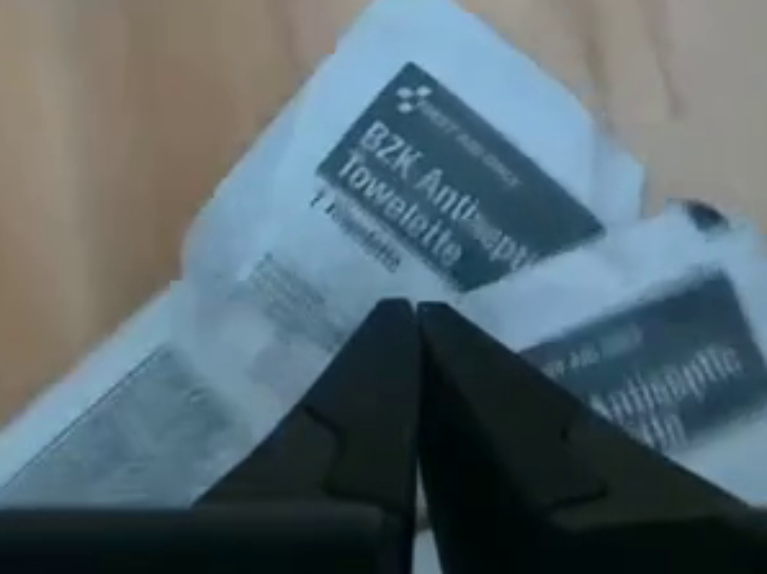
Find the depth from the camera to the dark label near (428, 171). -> Its depth is about 4.7 in.
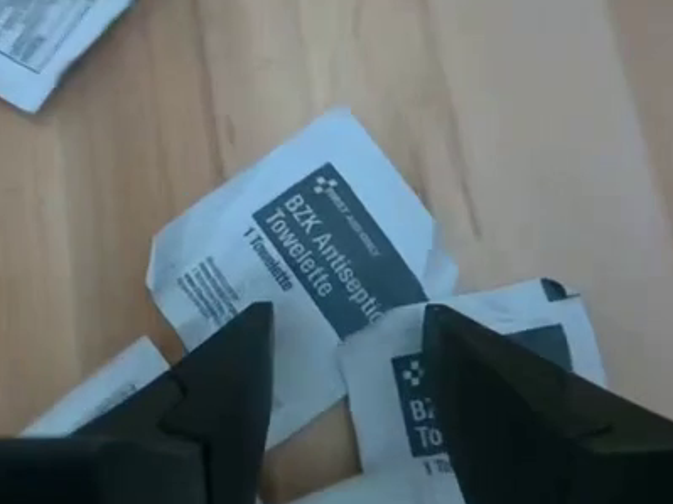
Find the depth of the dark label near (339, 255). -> Its depth is about 4.5 in.
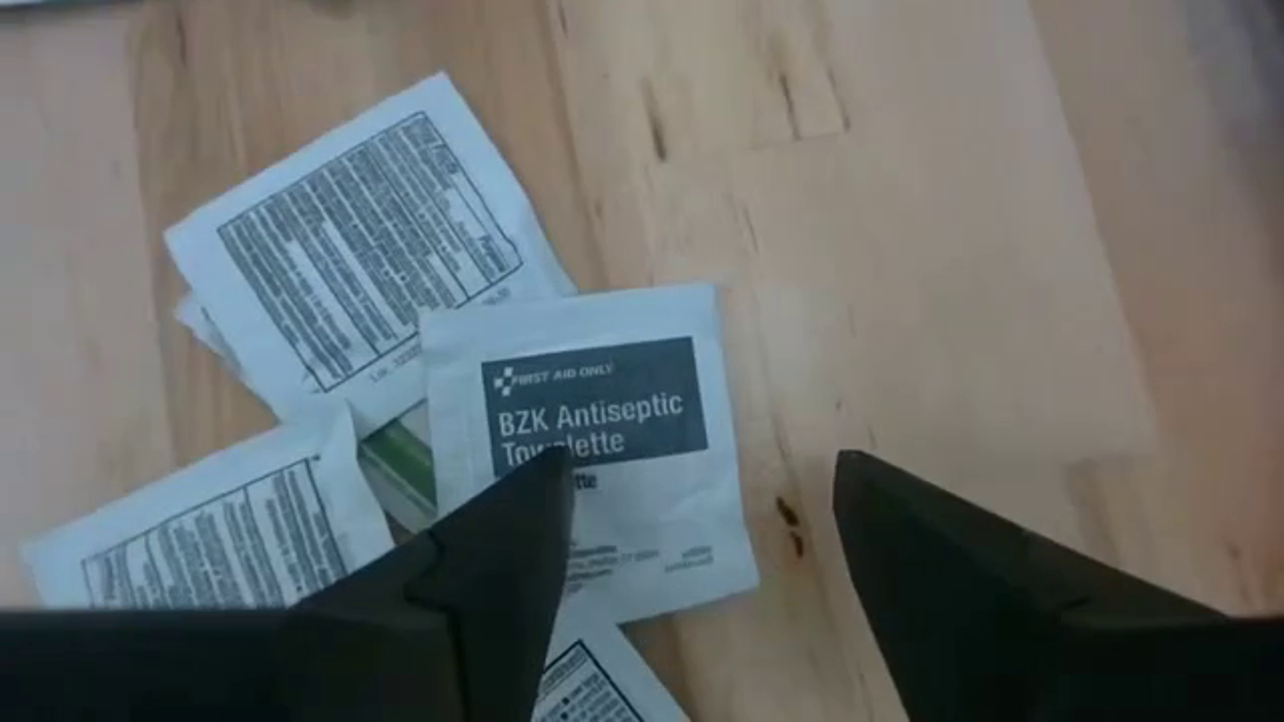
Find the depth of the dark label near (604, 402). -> Its depth is about 4.6 in.
